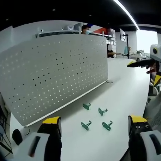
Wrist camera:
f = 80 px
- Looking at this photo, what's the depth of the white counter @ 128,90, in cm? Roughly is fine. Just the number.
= 43
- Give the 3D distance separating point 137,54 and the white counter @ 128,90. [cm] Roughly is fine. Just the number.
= 344
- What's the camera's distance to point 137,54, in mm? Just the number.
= 2605
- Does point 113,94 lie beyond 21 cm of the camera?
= Yes
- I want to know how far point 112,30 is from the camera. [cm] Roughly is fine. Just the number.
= 380
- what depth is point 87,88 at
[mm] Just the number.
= 489
